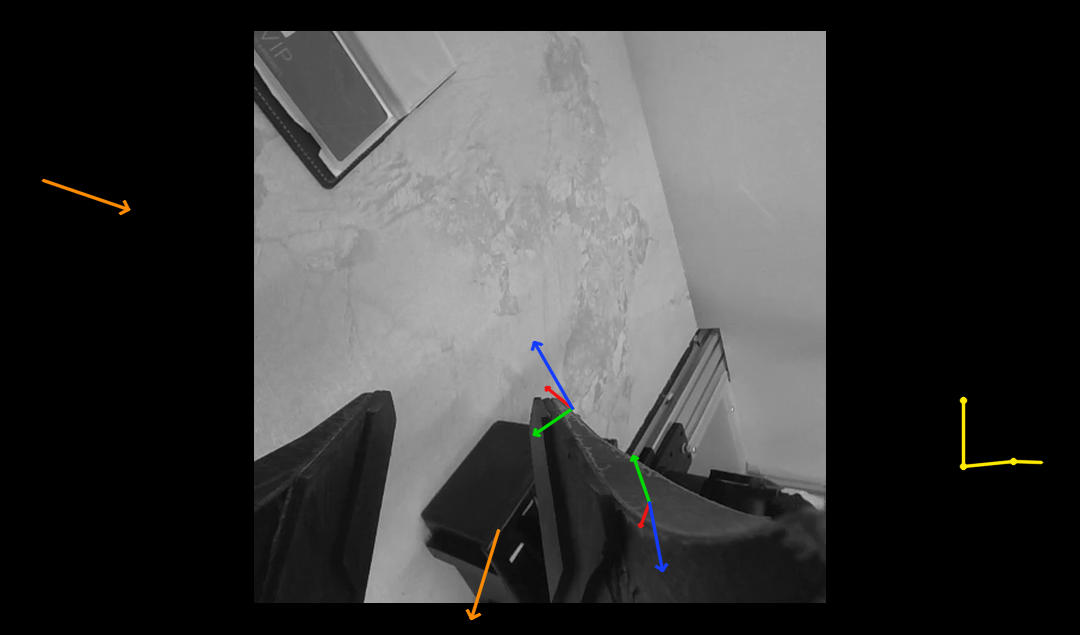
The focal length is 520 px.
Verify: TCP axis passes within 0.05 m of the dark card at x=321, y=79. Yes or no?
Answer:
no
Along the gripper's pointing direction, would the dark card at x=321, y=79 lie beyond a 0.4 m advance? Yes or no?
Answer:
no
